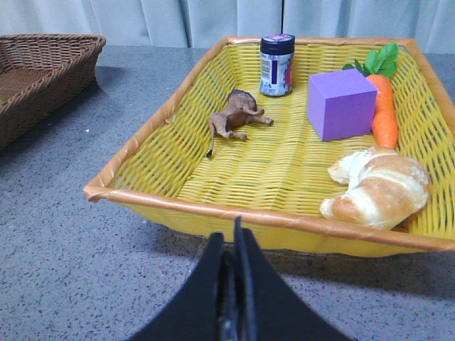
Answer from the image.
Edge to edge, how wide is the purple block at (342, 96)? -> 8.1 cm
Find the distance between the purple block at (342, 96) and the toy carrot at (378, 69). -> 13.6 cm
